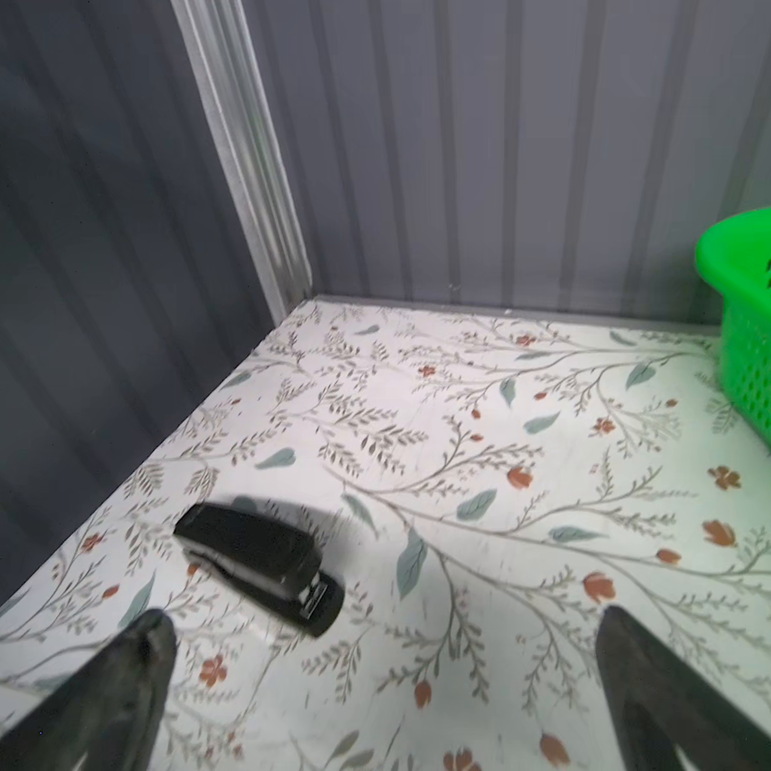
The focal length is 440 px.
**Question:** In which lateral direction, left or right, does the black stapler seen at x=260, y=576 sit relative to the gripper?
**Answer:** left

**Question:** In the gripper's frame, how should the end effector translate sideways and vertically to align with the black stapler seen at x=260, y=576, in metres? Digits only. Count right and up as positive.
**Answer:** [-0.057, -0.085]

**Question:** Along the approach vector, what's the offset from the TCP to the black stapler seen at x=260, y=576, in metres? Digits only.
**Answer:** 0.086

